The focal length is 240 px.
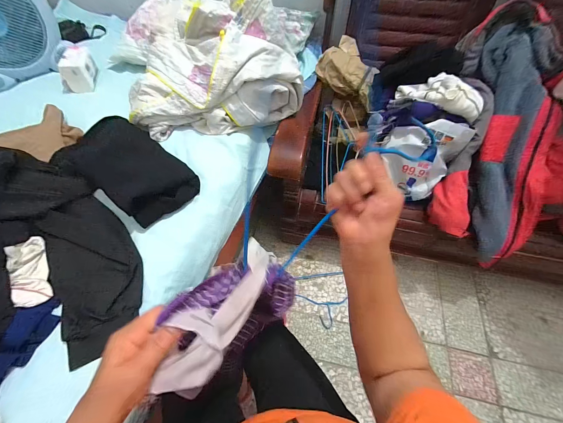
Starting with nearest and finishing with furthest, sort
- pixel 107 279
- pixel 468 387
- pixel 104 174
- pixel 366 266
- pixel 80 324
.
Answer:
pixel 366 266
pixel 80 324
pixel 107 279
pixel 104 174
pixel 468 387

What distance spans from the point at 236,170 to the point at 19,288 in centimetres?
48.1

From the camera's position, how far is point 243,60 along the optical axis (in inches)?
23.25

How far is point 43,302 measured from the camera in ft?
1.410

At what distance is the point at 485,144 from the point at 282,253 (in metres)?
0.809

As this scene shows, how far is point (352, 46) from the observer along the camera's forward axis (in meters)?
0.865

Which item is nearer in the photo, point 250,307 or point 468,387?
point 250,307

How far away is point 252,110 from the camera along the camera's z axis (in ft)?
2.111

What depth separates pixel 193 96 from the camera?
63.7cm

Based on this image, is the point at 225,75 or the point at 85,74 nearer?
the point at 225,75

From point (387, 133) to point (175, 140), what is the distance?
637 millimetres

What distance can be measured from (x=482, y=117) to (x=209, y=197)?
2.675 feet

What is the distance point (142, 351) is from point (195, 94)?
61.5 cm

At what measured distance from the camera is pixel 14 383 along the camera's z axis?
0.385 metres

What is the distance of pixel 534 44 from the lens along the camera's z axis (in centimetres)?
69.3

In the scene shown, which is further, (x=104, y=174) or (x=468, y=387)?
(x=468, y=387)

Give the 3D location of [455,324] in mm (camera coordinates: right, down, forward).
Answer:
(679, 441, 923)

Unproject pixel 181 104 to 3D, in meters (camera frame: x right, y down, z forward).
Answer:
(-0.278, -0.297, 0.654)

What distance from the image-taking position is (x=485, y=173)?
715mm

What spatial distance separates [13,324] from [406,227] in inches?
39.68

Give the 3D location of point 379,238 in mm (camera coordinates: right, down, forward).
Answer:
(113, 31, 275)

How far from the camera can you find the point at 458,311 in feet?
3.126

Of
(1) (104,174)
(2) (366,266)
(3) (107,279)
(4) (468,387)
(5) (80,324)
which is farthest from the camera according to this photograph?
(4) (468,387)
